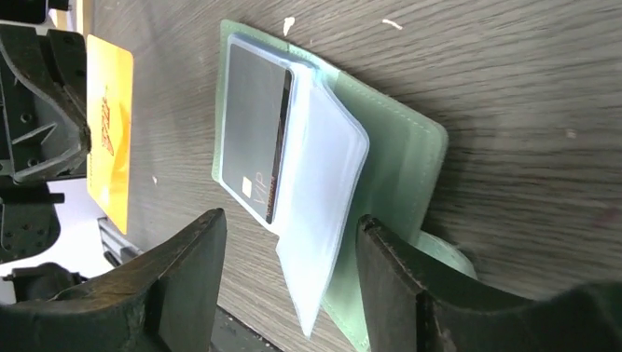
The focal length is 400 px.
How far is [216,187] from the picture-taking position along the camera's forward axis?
0.293m

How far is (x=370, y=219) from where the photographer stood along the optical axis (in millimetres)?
134

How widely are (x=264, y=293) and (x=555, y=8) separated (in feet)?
0.720

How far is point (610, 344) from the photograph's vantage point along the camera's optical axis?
3.5 cm

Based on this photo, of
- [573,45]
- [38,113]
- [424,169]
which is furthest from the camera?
[38,113]

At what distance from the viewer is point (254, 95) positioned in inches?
8.02

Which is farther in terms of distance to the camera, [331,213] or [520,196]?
[331,213]

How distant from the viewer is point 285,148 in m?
0.192

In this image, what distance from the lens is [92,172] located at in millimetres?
214

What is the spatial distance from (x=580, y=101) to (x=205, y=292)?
0.374 feet

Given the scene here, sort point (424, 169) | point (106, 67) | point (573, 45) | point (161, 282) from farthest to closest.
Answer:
point (106, 67) > point (424, 169) > point (573, 45) > point (161, 282)

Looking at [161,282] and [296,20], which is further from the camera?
[296,20]

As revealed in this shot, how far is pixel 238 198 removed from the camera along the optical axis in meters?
0.240

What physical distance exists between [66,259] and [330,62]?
74.3 centimetres

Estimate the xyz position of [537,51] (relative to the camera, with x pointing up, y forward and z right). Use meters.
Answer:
(0.034, 0.110, 0.061)

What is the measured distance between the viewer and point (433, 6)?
0.132 m

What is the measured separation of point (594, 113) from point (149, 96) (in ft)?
1.186

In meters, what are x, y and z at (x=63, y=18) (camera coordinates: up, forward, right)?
(0.198, 0.489, -0.309)

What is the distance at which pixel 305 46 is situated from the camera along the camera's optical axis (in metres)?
0.187

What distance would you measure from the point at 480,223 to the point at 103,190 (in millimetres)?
177

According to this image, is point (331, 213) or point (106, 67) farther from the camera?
point (106, 67)

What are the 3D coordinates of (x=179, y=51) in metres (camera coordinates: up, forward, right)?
(0.095, 0.303, -0.100)

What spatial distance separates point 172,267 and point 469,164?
96 mm
